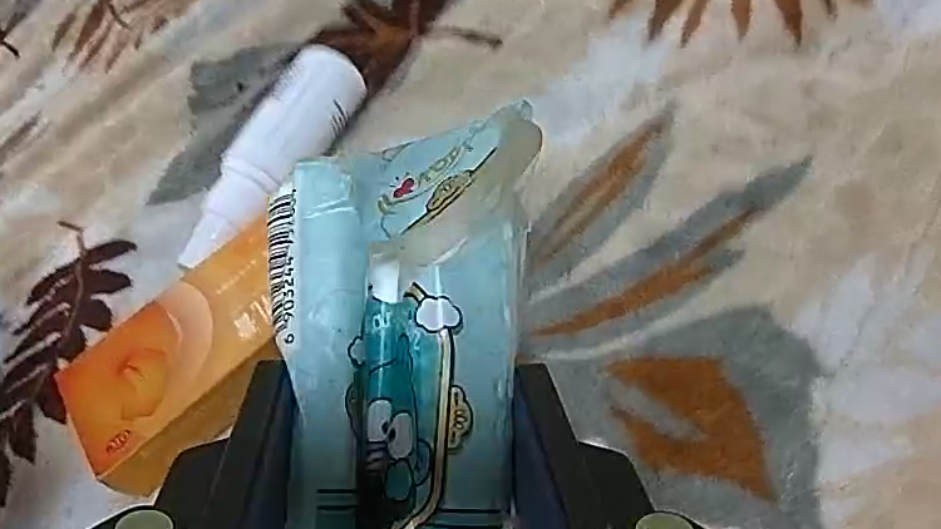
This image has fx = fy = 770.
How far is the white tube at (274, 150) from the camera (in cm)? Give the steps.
Real size ≈ 9.7 cm
Edge pixels: (186, 267), (345, 59)
Apparent size = √((345 − 186)² + (267 − 59)²) = 262 px
Depth = focal length × real size / apparent size = 770 × 9.7 / 262 = 28.5 cm
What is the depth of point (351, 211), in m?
0.121
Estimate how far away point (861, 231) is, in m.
0.176
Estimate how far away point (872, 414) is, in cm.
14.7
